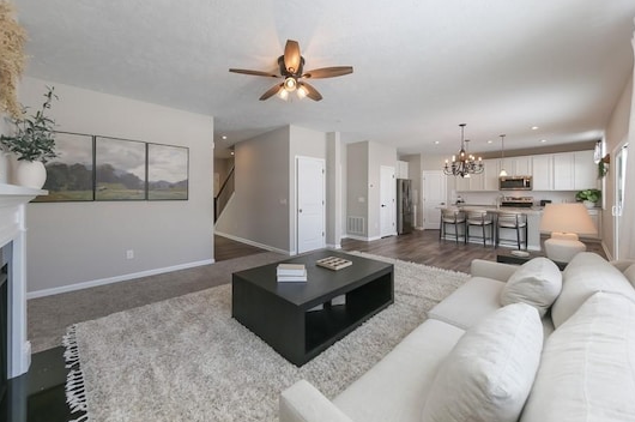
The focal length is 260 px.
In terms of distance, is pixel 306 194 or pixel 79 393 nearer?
pixel 79 393

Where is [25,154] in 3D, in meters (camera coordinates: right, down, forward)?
(-1.91, -0.38, 1.57)

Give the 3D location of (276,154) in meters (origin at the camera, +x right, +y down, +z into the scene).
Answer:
(-0.89, -1.22, 5.34)

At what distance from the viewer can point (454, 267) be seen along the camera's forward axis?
14.2ft

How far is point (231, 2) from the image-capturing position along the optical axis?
176 centimetres

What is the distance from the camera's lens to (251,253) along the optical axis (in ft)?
17.2

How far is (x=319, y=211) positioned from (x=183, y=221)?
2721 millimetres

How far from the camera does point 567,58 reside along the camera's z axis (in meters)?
2.70

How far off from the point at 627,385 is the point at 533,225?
6.43m

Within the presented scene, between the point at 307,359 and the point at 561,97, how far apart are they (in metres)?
4.85

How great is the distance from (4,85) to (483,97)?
4.84 m

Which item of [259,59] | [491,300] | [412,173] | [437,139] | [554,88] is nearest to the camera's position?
[491,300]

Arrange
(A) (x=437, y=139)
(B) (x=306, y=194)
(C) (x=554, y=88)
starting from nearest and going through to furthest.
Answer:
(C) (x=554, y=88), (B) (x=306, y=194), (A) (x=437, y=139)

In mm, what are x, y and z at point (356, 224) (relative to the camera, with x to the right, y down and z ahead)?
(1001, 322, 7045)

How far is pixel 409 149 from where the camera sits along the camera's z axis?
8.03m

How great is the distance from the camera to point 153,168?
3.76 meters

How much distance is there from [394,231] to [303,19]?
21.5 ft

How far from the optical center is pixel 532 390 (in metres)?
0.84

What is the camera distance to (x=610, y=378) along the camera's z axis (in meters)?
0.73

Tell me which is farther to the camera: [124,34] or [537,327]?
[124,34]

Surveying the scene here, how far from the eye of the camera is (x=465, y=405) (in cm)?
81

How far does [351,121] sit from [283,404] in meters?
4.65

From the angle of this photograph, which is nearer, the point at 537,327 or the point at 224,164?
the point at 537,327
